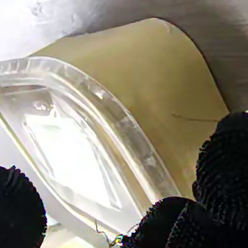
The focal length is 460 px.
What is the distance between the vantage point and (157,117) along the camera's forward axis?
0.589ft

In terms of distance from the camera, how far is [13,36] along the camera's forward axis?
360 millimetres

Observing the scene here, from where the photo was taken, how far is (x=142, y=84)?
18.0 centimetres

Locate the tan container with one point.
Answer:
(141, 81)

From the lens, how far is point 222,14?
0.564 feet

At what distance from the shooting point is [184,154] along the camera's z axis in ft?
0.61

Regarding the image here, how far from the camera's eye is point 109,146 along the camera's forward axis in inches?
7.25

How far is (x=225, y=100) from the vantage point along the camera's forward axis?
204 mm

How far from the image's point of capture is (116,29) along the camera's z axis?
203mm
